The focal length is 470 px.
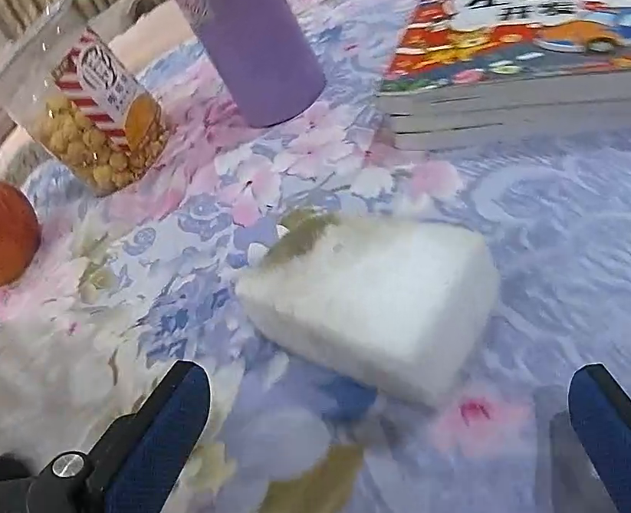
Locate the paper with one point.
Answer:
[16,376]

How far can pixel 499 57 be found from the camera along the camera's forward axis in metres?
0.19

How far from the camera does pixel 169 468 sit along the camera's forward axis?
97 millimetres

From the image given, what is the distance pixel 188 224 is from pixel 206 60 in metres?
0.29

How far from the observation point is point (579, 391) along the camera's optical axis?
9.8 cm

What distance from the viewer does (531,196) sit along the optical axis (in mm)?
170

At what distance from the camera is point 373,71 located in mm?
291

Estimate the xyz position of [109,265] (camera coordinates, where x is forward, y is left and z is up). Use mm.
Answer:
(287, 135, -7)

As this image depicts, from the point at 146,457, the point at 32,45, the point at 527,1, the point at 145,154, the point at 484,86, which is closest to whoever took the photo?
the point at 146,457

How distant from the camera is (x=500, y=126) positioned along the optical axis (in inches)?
7.50

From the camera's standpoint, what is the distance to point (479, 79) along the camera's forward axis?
0.611 ft

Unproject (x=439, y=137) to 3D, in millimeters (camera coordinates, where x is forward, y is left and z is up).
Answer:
(207, -56, 55)

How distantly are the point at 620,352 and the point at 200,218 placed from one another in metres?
0.22

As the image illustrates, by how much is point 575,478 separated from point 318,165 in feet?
0.63

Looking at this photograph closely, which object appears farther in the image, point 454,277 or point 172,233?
point 172,233

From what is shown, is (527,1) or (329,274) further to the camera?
(527,1)

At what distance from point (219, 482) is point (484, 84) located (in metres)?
0.19

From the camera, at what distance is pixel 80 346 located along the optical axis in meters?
0.24
